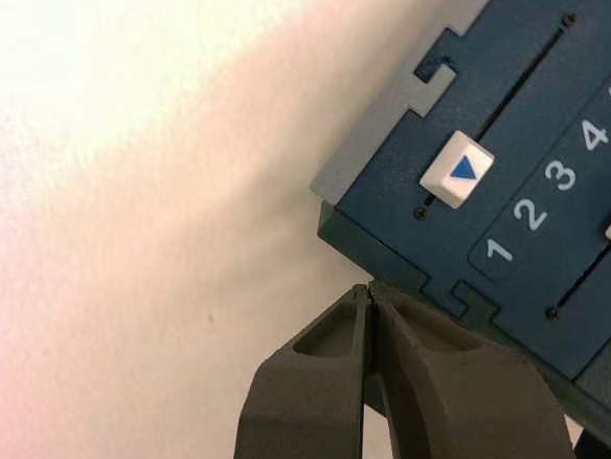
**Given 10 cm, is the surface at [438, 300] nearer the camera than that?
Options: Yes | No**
No

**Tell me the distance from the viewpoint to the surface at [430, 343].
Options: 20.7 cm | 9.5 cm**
9.5 cm

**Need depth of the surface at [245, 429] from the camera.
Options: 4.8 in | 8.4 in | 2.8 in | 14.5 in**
2.8 in

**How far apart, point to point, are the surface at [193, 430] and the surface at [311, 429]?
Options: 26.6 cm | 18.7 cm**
18.7 cm

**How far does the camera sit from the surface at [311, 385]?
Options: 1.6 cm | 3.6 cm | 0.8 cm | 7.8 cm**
7.8 cm

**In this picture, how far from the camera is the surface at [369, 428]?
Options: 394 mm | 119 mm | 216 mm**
216 mm

